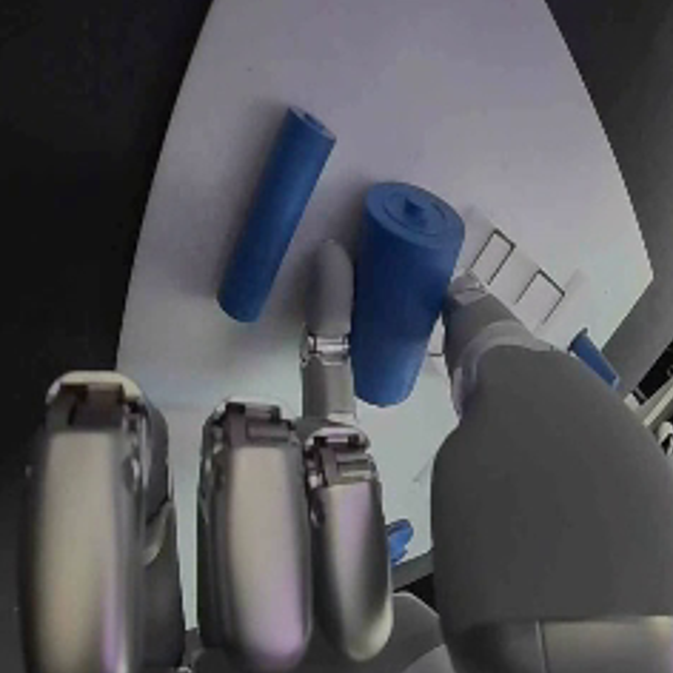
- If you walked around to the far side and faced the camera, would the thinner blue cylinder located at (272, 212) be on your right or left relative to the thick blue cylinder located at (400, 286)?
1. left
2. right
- 2
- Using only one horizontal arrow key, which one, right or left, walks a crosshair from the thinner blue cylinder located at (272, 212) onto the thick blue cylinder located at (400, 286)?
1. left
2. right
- 2
